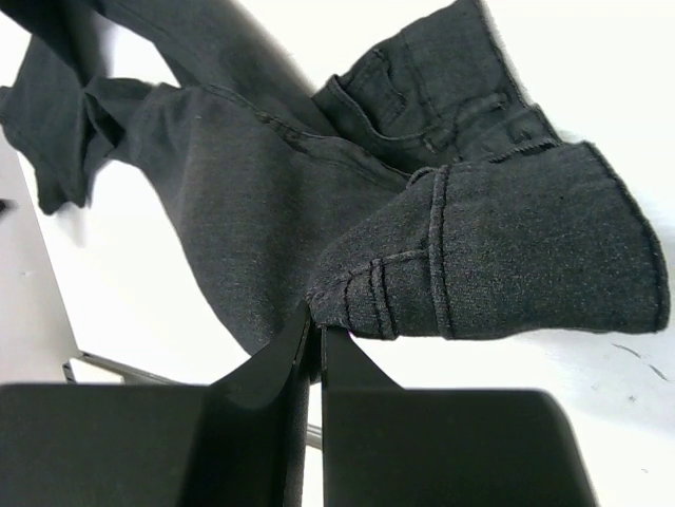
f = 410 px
**Depth to the spot at 374,79, please. I need it in centimetres.**
27.5

**I'm wondering how far the spot at 34,101 is from the spot at 499,82. I need it in centimetres.**
58.4

**How much further from the camera does the spot at 34,101 appear to be than the spot at 255,56, in centimetres?**
21.5

**Does the spot at 220,53 fall at a range of less than 40 cm from the camera? True or false?**
True

**Need depth of the spot at 87,311 from the camera. I need it in centimetres.**
72.4

